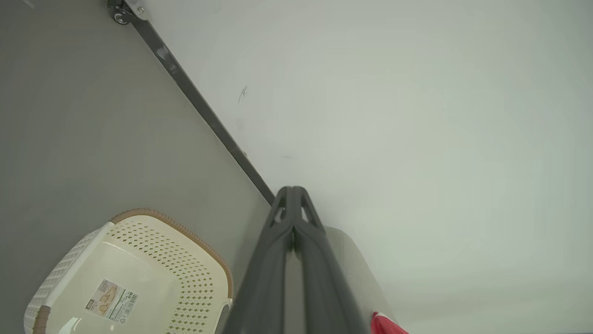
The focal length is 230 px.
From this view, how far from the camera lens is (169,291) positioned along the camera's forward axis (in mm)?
464

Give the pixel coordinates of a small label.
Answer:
(110, 299)

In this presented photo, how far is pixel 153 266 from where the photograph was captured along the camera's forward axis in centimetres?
43.5
